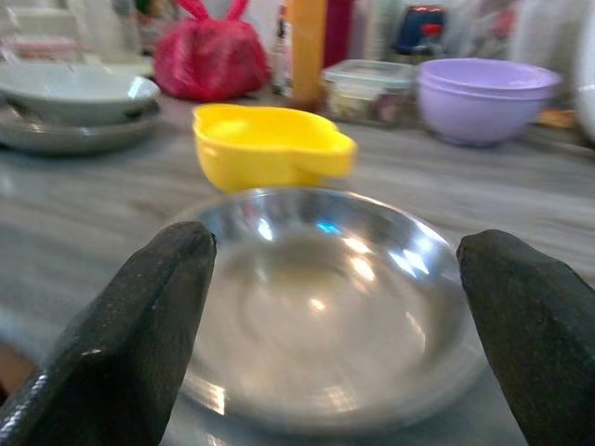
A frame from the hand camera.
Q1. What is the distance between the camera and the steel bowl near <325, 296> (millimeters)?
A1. 199 millimeters.

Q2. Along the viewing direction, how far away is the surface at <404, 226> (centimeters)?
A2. 21.2 centimeters.

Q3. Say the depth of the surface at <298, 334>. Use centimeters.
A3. 17.7 centimeters.

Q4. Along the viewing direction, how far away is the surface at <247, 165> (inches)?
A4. 9.5 inches.

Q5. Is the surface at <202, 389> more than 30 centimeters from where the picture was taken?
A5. No.

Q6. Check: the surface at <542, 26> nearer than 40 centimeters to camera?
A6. No.

